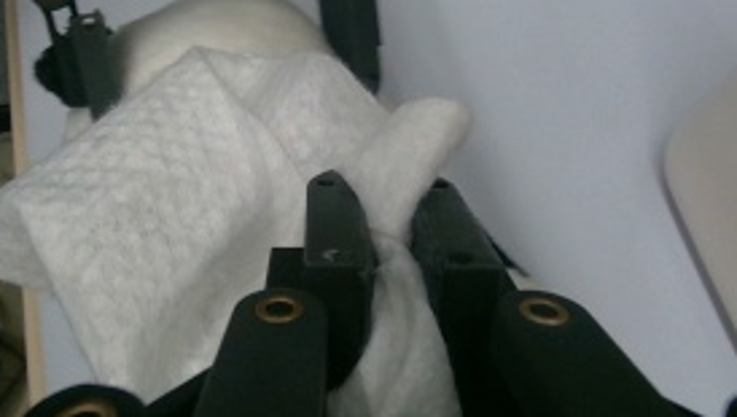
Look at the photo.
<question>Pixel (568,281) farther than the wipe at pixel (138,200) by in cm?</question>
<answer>About 15.9 cm.</answer>
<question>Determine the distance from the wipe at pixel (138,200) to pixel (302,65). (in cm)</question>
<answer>About 6.0 cm.</answer>
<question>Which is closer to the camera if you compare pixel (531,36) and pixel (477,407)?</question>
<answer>Pixel (477,407).</answer>
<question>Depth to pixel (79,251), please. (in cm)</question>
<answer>About 9.5 cm.</answer>
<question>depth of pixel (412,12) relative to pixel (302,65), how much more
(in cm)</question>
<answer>About 16.3 cm.</answer>
